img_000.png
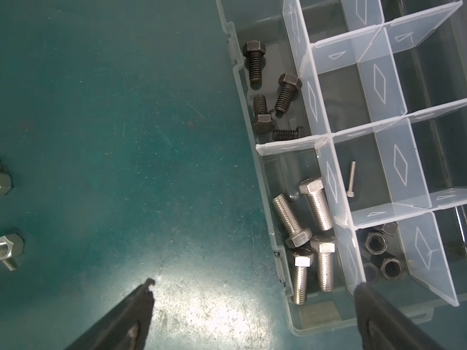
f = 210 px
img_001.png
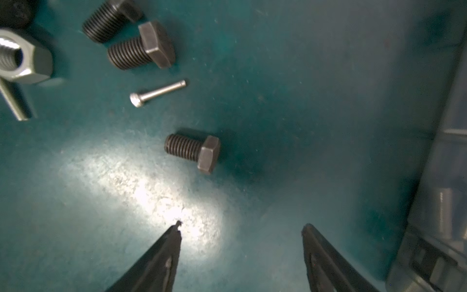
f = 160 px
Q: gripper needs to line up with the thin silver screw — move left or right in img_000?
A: Right
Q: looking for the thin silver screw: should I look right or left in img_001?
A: Left
